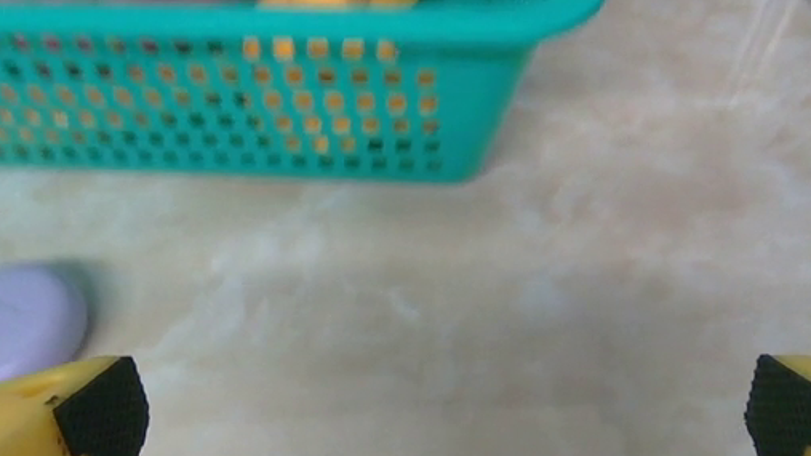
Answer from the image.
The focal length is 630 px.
sideways offset of the round pale pink charging case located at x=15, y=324 from fingertips: 13.9 cm to the left
the round pale pink charging case depth along approach from the gripper tips: 8.8 cm
